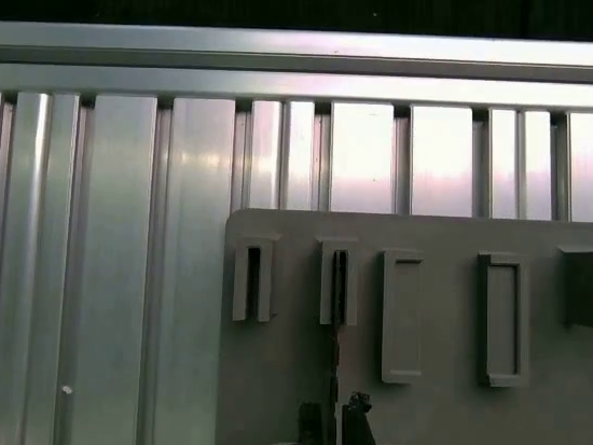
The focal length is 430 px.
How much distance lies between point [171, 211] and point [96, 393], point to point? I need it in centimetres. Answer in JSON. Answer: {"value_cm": 9.4}
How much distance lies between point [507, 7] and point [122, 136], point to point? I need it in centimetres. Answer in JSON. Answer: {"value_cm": 114.0}
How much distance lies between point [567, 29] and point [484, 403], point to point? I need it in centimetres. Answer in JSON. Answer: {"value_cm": 117.7}
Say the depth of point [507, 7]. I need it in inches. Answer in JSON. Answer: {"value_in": 41.2}
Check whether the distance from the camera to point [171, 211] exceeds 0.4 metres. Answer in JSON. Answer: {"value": false}
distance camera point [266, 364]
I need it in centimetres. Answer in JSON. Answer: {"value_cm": 19.7}
